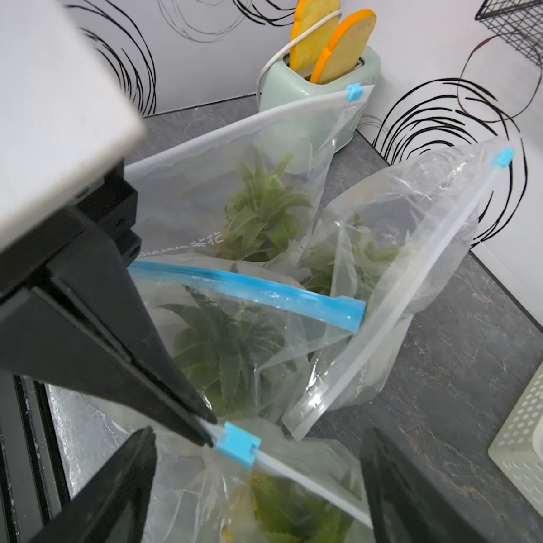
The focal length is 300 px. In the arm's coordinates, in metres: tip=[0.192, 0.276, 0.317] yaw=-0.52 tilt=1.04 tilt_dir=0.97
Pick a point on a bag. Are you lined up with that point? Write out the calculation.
Bag: pixel (395, 231)
Spot straight below the gripper: (254, 447)
Offset right in the image ≈ 0.106 m
Offset up in the image ≈ 0.133 m
Image right, in the arm's axes = (cos(yaw), sin(yaw)) = (cos(-0.52), sin(-0.52)) = (0.868, -0.497)
Image up, in the arm's axes = (-sin(yaw), cos(yaw)) = (0.497, 0.868)
Move = offset right × image right + offset up × image up = 0.106 × (0.868, -0.497) + 0.133 × (0.497, 0.868) = (0.158, 0.063) m
Goal = tip + move = (0.192, 0.276) + (0.158, 0.063) = (0.350, 0.339) m
Length of the move = √(0.158² + 0.063²) = 0.170 m
Lined up (within 0.02 m)? 0.170 ≥ 0.02, so no
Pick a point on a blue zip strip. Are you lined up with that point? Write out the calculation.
Blue zip strip: pixel (340, 311)
Spot straight below the gripper: (254, 447)
Offset right in the image ≈ 0.044 m
Offset up in the image ≈ 0.056 m
Image right, in the arm's axes = (cos(yaw), sin(yaw)) = (cos(-0.52), sin(-0.52)) = (0.868, -0.497)
Image up, in the arm's axes = (-sin(yaw), cos(yaw)) = (0.497, 0.868)
Move = offset right × image right + offset up × image up = 0.044 × (0.868, -0.497) + 0.056 × (0.497, 0.868) = (0.066, 0.027) m
Goal = tip + move = (0.192, 0.276) + (0.066, 0.027) = (0.258, 0.303) m
Length of the move = √(0.066² + 0.027²) = 0.071 m
Lined up (within 0.02 m)? 0.071 ≥ 0.02, so no
